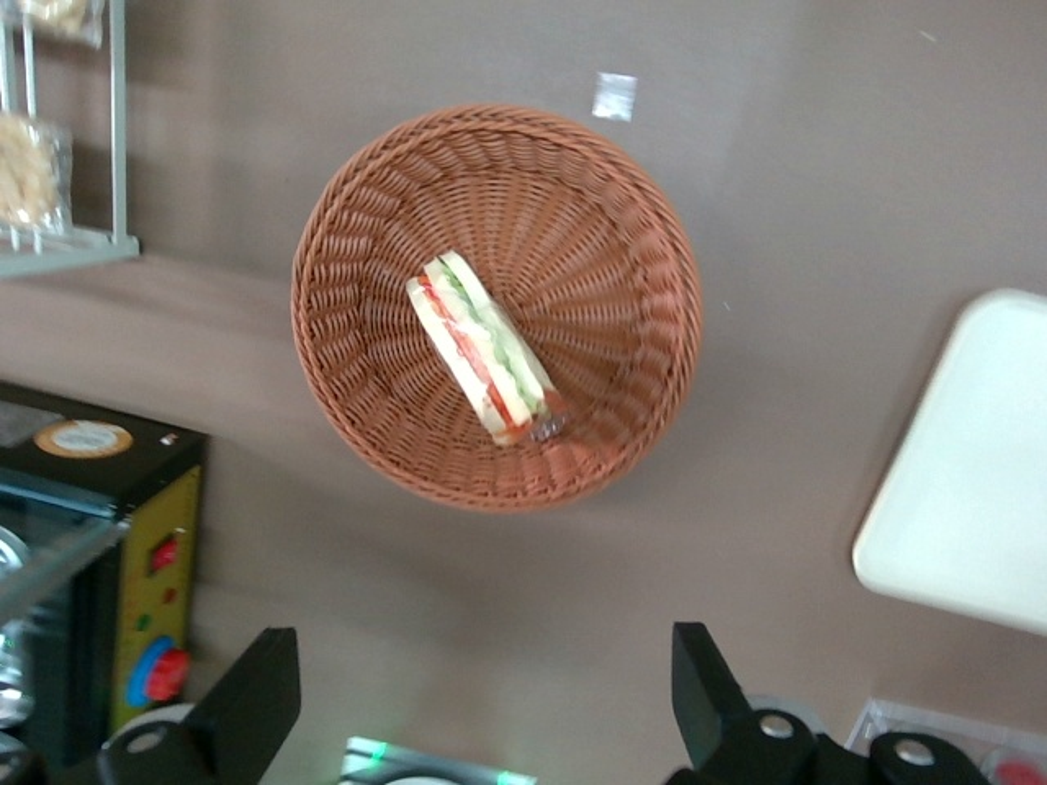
Operator: From the sandwich @ (480,349), how far is the basket @ (620,229)? Give it in inches.
Robot: 5.7 inches
Operator: Give the depth of the basket relative to the camera. Give it in inches.
Robot: 18.4 inches
Operator: I want to know how far the sandwich is from the camera. Give it in inches.
Robot: 16.5 inches
